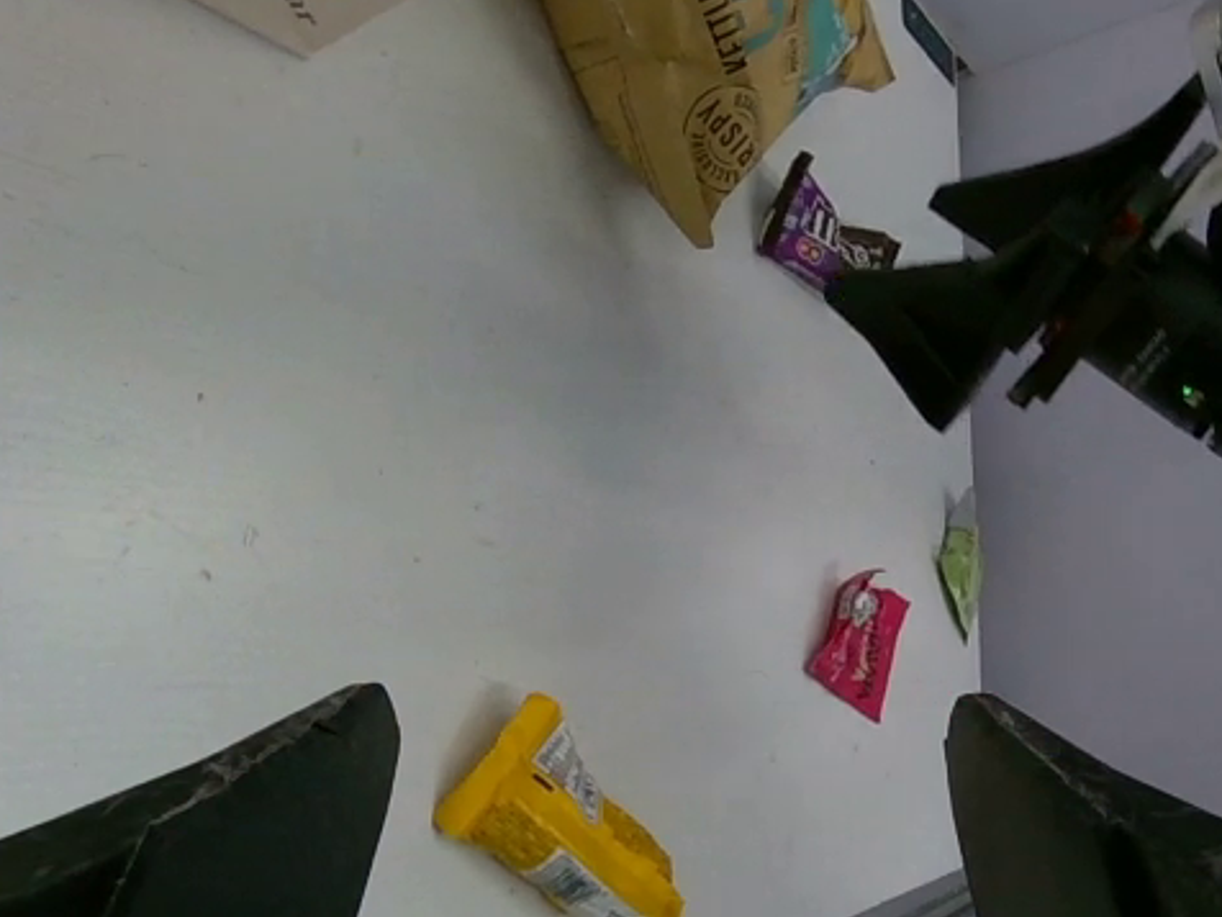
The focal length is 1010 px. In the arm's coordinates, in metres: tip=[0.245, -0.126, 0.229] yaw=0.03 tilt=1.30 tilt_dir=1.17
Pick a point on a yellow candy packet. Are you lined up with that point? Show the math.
Yellow candy packet: at (530, 805)
Spot straight below the gripper: (31, 737)
Error right in the picture ≈ 0.166 m
Error up in the picture ≈ -0.019 m
Picture right, in the arm's axes = (cos(yaw), sin(yaw)) = (cos(0.03), sin(0.03)) = (1.000, 0.030)
Picture up, in the arm's axes = (-sin(yaw), cos(yaw)) = (-0.030, 1.000)
Move = error right · picture right + error up · picture up = 0.166 · (1.000, 0.030) + (-0.019) · (-0.030, 1.000) = (0.167, -0.014) m
Target = tip + move = (0.245, -0.126) + (0.167, -0.014) = (0.412, -0.140) m
Length of the move = √(0.167² + (-0.014)²) = 0.168 m
Lined up (within 0.02 m)? 0.168 ≥ 0.02, so no
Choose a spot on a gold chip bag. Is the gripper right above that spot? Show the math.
Gold chip bag: at (697, 62)
Spot straight below the gripper: (31, 737)
Error right in the picture ≈ 0.194 m
Error up in the picture ≈ 0.294 m
Picture right, in the arm's axes = (cos(yaw), sin(yaw)) = (cos(0.03), sin(0.03)) = (1.000, 0.030)
Picture up, in the arm's axes = (-sin(yaw), cos(yaw)) = (-0.030, 1.000)
Move = error right · picture right + error up · picture up = 0.194 · (1.000, 0.030) + 0.294 · (-0.030, 1.000) = (0.185, 0.300) m
Target = tip + move = (0.245, -0.126) + (0.185, 0.300) = (0.430, 0.174) m
Length of the move = √(0.185² + 0.300²) = 0.352 m
Lined up (within 0.02 m)? 0.352 ≥ 0.02, so no
